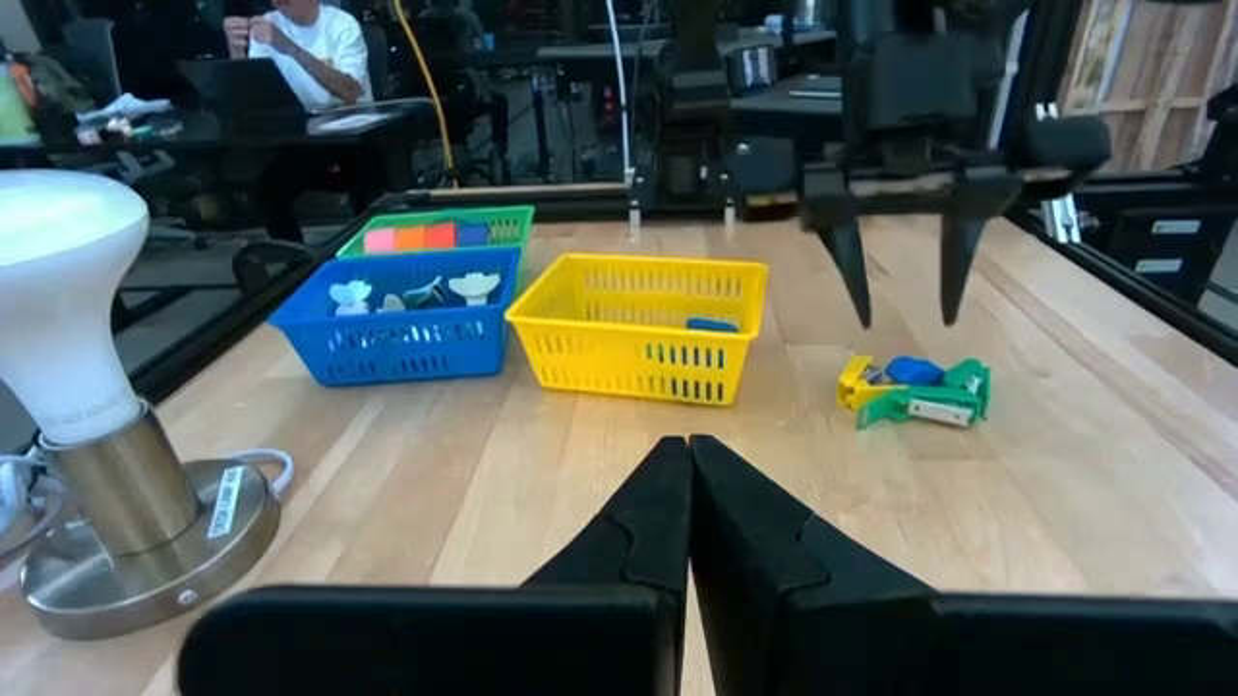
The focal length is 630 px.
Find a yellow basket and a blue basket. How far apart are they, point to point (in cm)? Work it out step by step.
Yellow basket: pixel (594, 292), depth ≈ 48.2 cm
Blue basket: pixel (445, 341), depth ≈ 40.8 cm
Gap in the image plane ≈ 10.1 cm
Depth gap = 48.2 - 40.8 = 7.4 cm
Straight-line distance = sqrt(gap in the image plane^2 + depth gap^2) = sqrt(10.1^2 + 7.4^2) = 12.5 cm
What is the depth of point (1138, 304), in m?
0.479
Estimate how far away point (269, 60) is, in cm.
203.0
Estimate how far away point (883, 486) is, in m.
0.312
